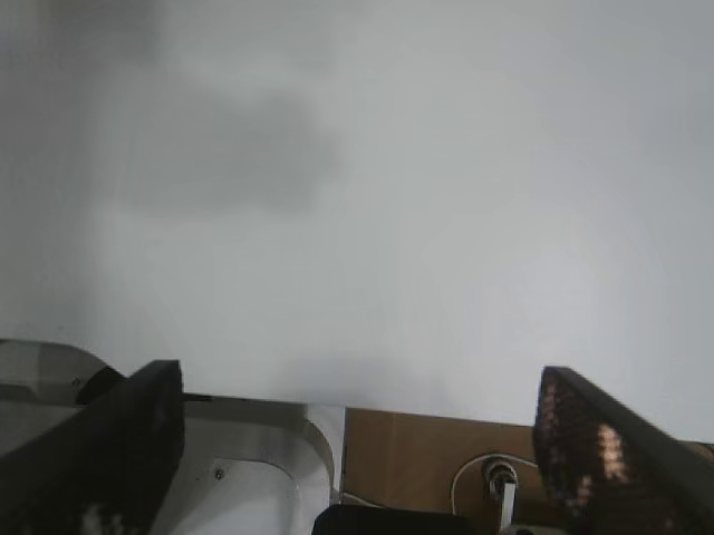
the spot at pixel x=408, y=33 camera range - 328 millimeters
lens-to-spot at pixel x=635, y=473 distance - 85 millimeters
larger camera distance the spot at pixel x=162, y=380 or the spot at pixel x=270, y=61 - the spot at pixel x=270, y=61
